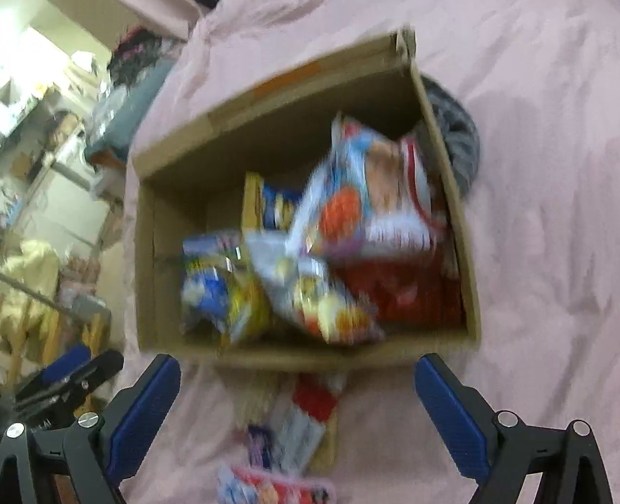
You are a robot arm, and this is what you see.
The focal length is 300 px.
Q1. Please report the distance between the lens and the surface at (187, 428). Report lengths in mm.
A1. 276

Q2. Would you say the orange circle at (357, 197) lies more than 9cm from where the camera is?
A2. yes

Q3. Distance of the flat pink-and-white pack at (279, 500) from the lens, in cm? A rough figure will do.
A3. 18

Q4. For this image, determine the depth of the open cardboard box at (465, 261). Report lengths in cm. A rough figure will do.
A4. 14

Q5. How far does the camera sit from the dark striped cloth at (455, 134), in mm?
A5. 244

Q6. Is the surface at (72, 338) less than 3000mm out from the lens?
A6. yes

